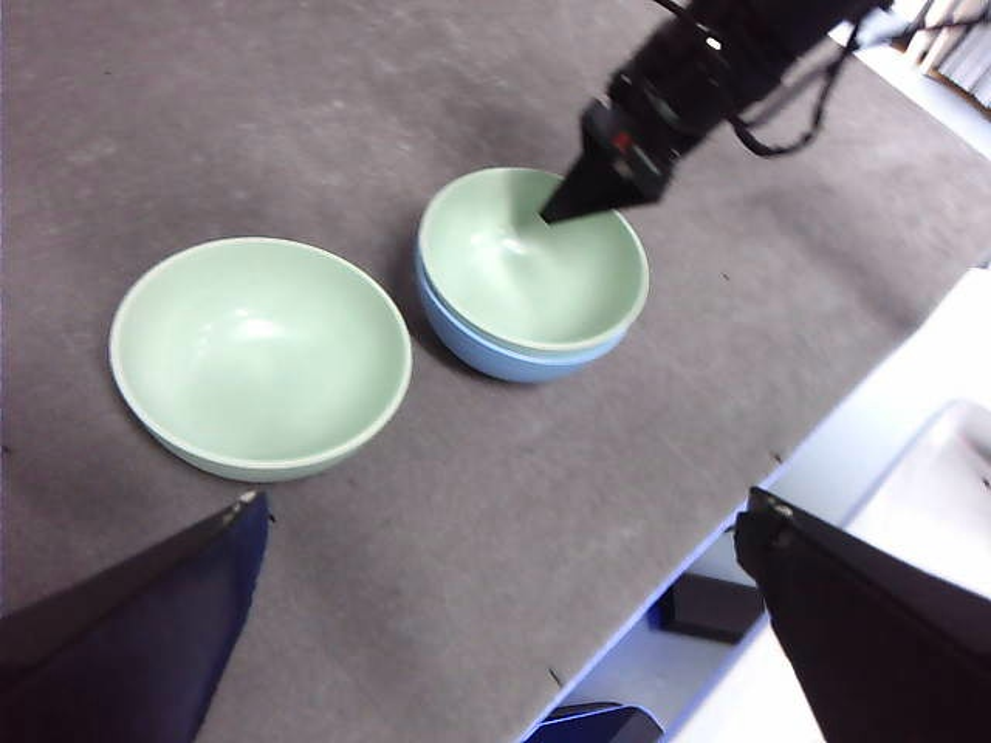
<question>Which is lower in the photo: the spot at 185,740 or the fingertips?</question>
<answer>the spot at 185,740</answer>
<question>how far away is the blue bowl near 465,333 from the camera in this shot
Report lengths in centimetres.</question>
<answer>39.0</answer>
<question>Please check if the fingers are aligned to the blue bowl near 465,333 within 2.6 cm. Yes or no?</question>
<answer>no</answer>
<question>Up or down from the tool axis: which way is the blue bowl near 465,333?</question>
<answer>down</answer>
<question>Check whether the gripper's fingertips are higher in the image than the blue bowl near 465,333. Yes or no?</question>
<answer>no</answer>
